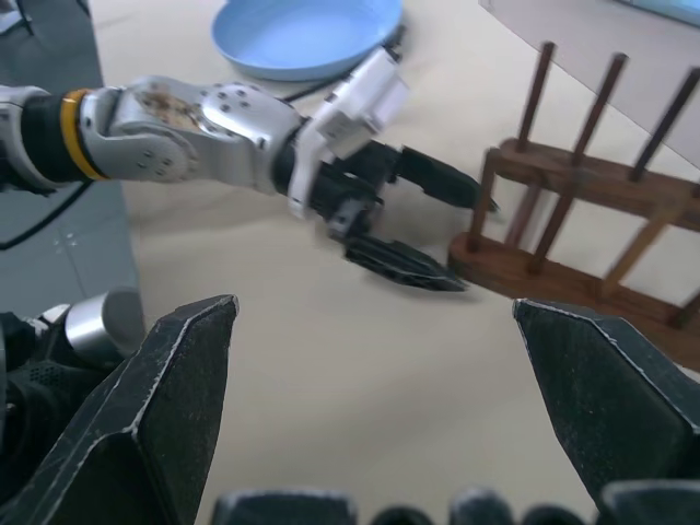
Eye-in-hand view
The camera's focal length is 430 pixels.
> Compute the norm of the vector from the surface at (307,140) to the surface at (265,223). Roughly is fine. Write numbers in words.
ninety-two millimetres
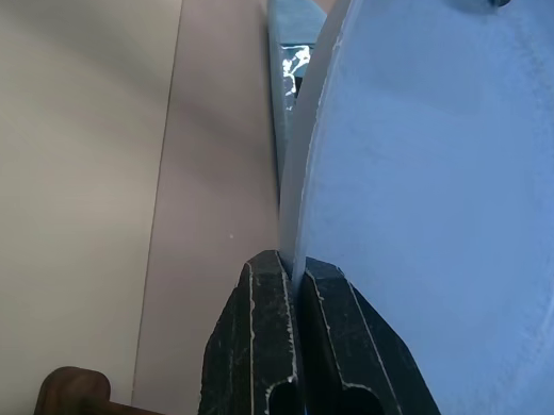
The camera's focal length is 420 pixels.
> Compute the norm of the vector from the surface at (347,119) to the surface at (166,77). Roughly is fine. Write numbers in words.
two hundred four millimetres
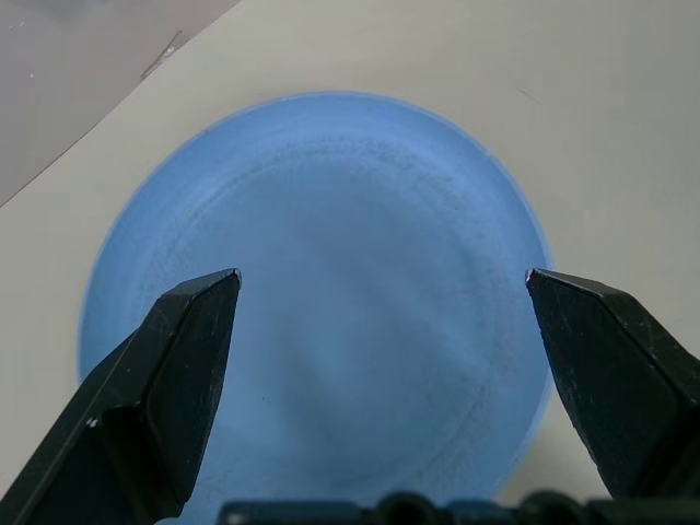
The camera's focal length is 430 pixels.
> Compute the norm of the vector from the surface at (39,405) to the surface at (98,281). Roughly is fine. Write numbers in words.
seventy-two millimetres
